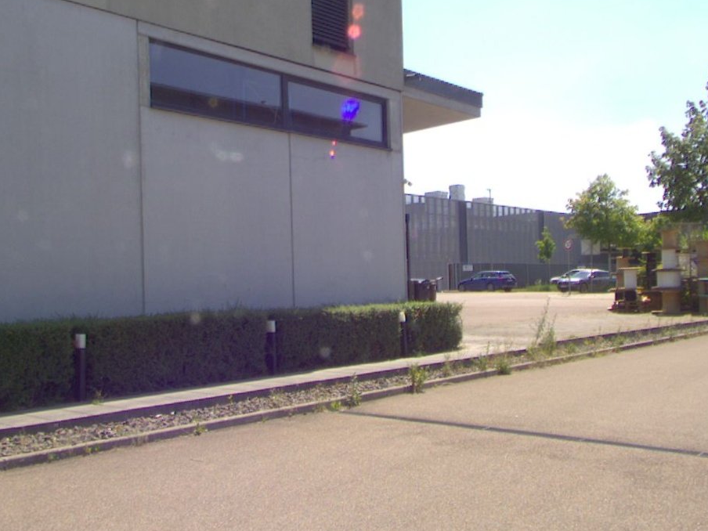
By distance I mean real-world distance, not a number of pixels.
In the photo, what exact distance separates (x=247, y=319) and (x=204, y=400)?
2012 millimetres

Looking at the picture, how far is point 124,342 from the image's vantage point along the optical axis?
881cm

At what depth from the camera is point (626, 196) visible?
47.4m

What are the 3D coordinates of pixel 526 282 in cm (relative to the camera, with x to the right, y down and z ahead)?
(1390, 133, 6348)

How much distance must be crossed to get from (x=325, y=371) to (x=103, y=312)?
10.3ft

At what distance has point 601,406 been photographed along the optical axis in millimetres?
8904

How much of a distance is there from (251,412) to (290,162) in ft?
17.5

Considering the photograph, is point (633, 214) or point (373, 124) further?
point (633, 214)

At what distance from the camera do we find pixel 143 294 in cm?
1047

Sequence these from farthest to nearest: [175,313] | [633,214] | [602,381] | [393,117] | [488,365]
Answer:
[633,214] > [393,117] > [488,365] > [602,381] > [175,313]

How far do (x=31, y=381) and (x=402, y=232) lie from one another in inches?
328

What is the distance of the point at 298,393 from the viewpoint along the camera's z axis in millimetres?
9464

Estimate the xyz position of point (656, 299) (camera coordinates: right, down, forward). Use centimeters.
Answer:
(1024, 114, 2694)

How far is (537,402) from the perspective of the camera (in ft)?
30.4

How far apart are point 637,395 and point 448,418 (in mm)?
2936

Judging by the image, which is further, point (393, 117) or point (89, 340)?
point (393, 117)

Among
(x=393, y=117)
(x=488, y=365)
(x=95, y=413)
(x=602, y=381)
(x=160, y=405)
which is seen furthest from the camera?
(x=393, y=117)

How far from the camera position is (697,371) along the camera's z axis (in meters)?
12.0

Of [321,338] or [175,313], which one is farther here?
[321,338]

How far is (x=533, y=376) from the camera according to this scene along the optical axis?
11.9 meters

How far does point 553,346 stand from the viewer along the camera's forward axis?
14.0 m

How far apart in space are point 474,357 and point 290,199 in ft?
12.7

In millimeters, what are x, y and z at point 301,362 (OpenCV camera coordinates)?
(-765, 1364, 11168)
